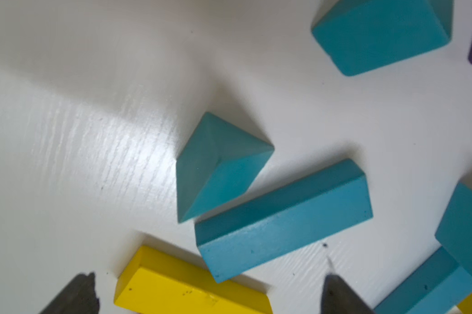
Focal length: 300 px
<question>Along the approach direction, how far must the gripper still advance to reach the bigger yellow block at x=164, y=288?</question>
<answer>4.4 cm.</answer>
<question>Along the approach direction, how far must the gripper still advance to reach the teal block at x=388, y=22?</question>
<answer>5.3 cm.</answer>
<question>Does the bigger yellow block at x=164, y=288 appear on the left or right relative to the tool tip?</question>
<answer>Left.</answer>
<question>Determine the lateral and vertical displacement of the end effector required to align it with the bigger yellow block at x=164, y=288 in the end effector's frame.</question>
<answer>Left: 2.3 cm, down: 6.0 cm.</answer>
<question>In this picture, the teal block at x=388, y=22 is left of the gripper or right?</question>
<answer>Right.</answer>
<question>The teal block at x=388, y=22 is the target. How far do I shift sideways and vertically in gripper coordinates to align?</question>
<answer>Right: 6.7 cm, up: 6.7 cm.</answer>
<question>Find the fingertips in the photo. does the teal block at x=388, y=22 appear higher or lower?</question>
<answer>Higher.</answer>
